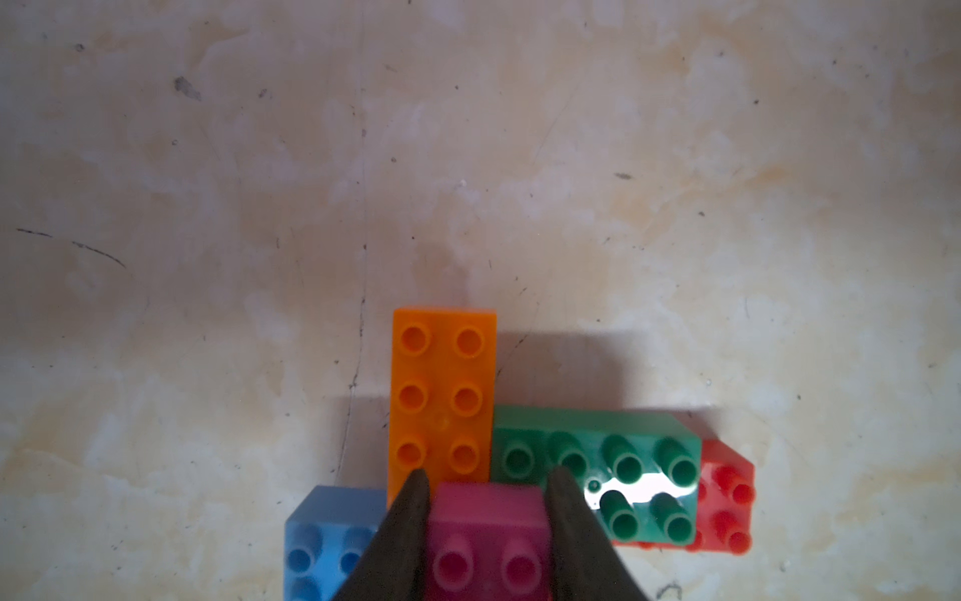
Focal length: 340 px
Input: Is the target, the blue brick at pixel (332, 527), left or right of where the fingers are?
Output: left
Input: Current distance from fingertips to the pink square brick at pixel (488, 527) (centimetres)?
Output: 1.7
